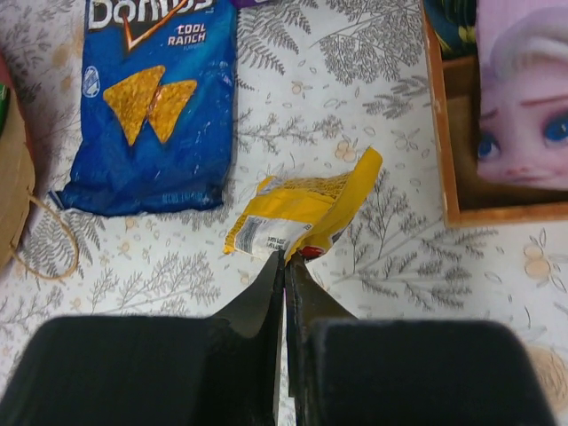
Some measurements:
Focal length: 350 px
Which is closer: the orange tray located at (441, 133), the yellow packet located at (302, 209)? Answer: The yellow packet.
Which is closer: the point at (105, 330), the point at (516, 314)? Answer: The point at (105, 330).
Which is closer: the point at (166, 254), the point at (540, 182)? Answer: The point at (540, 182).
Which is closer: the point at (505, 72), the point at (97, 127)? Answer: The point at (505, 72).
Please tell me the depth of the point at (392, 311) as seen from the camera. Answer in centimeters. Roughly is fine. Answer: 23 cm.
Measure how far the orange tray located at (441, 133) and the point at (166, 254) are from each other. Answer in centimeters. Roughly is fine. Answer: 25 cm.
